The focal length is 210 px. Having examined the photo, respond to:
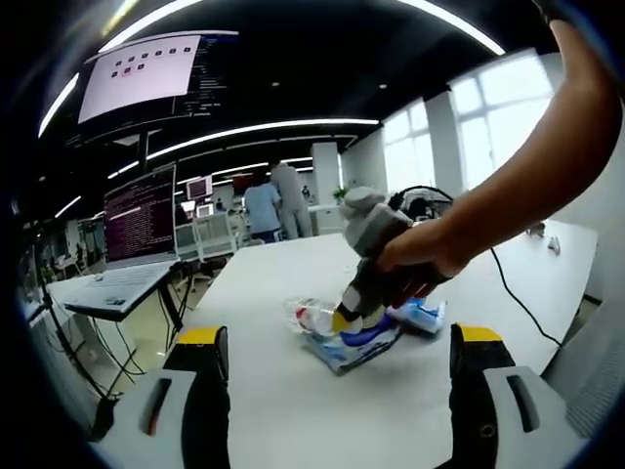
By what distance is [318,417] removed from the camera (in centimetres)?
18.4

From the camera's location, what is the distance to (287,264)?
778 millimetres

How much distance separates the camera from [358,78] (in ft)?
8.371

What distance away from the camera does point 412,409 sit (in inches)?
6.89

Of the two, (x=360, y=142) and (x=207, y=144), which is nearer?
(x=207, y=144)

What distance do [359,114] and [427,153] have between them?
6.202 feet

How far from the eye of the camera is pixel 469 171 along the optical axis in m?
2.379

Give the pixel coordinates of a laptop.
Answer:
(117, 283)

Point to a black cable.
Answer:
[518, 298]

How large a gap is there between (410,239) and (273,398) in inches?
10.49

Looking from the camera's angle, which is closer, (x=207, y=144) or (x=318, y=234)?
(x=318, y=234)

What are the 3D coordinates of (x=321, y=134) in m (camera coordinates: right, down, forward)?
(-0.309, -2.923, 5.135)

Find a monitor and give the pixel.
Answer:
(142, 210)

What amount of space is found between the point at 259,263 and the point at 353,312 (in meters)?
0.678

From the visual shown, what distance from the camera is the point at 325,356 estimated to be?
0.936 ft

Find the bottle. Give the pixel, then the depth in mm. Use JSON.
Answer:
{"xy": [311, 317], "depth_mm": 334}

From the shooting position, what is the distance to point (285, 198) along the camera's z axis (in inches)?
107.32

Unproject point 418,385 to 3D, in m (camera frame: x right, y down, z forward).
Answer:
(0.114, 0.193, 0.211)

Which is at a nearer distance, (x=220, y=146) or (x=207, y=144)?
(x=207, y=144)

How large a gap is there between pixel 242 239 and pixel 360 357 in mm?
2789

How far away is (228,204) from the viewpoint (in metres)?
5.427
